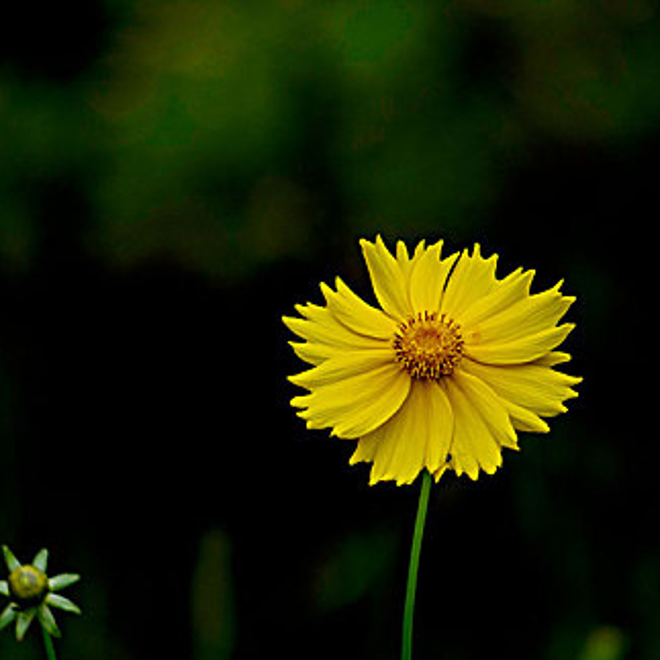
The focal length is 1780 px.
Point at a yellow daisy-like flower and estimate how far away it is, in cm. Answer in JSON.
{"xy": [432, 362], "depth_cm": 29.9}
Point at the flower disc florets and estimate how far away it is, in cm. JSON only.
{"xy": [428, 346], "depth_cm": 30.2}
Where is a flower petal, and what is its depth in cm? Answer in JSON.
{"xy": [354, 401], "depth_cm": 30.0}
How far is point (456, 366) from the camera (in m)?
0.302
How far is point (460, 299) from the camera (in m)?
0.305
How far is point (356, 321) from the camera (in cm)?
30.5
